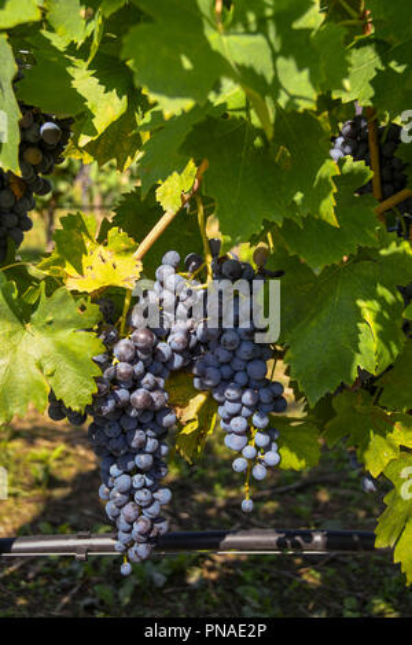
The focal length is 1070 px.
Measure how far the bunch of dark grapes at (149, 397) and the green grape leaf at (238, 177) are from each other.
around 8 inches
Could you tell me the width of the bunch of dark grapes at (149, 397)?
around 6 inches
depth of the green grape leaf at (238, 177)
around 30 inches
